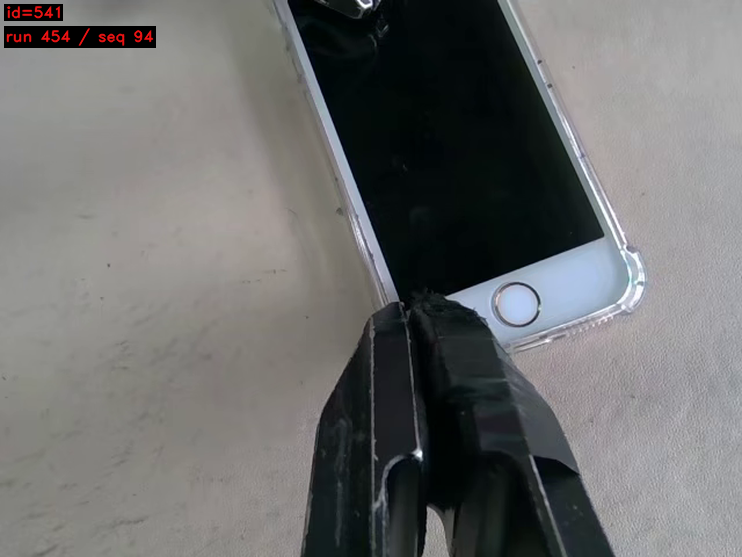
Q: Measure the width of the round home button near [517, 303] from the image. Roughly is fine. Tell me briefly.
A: Around 0.01 m across.
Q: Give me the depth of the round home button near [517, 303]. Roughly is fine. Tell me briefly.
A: 0.11 m from the camera.
